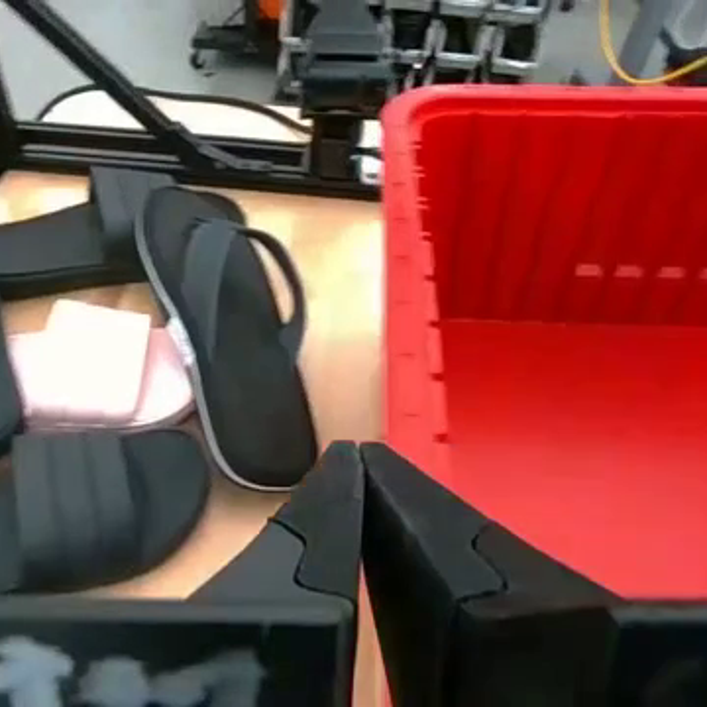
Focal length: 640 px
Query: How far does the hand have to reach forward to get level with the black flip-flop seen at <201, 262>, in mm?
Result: Roughly 377 millimetres.
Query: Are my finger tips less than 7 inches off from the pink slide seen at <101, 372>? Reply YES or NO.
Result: NO.
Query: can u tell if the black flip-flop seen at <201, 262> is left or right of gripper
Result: Left.
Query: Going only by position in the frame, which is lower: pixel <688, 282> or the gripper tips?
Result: The gripper tips.
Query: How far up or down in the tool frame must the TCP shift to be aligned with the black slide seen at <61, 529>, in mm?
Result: Down by 167 millimetres.
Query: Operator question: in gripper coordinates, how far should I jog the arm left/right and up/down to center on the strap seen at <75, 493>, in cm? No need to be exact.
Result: Left by 14 centimetres; down by 15 centimetres.
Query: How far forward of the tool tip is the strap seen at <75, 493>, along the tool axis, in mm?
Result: Roughly 232 millimetres.
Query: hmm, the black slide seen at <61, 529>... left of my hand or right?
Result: Left.
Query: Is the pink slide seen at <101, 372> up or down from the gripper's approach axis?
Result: Down.
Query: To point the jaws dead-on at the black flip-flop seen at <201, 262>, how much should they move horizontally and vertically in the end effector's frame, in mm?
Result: Left by 80 millimetres; down by 44 millimetres.
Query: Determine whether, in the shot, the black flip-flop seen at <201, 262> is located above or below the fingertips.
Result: Above.
